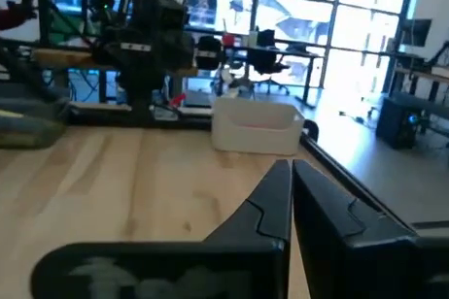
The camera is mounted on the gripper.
<question>How wide should I open the fingers to get around the white rectangular plastic bin?
A) 187 mm
B) 400 mm</question>
<answer>A</answer>
<question>What's the camera depth reading for the white rectangular plastic bin?
A) 211 mm
B) 401 mm
C) 112 mm
D) 760 mm</question>
<answer>D</answer>
